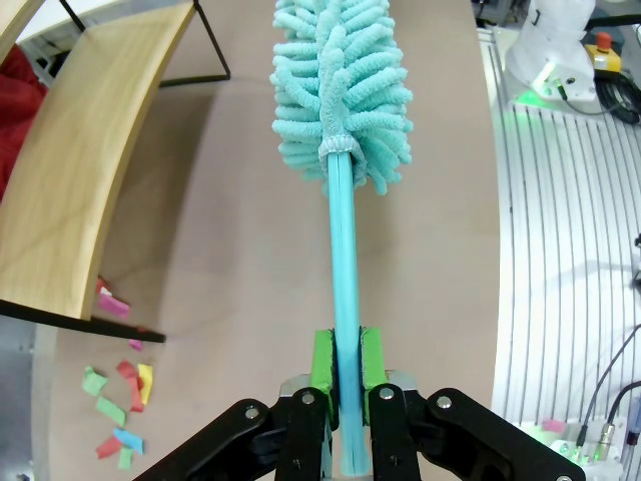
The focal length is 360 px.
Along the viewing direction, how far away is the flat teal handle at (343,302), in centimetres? approx. 13.5 centimetres
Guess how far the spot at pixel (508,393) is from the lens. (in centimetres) approx. 48.0 centimetres
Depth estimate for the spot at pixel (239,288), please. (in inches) approx. 16.7 inches
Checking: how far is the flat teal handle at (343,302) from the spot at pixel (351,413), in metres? approx. 0.044 metres
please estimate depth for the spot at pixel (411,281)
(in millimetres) approx. 407 millimetres
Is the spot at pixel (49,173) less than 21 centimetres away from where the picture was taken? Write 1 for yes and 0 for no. 0
